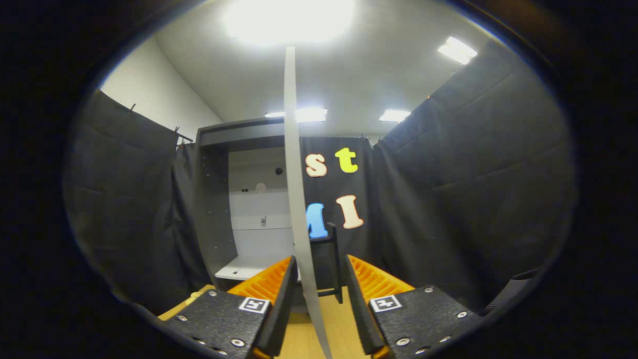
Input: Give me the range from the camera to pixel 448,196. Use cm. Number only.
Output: 69.4
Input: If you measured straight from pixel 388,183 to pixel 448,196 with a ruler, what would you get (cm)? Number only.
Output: 58.7
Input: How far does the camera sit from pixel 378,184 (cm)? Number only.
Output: 139.1
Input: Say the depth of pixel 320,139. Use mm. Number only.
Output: 1560
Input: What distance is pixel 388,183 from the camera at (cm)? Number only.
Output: 126.6
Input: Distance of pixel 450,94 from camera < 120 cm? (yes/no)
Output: Yes
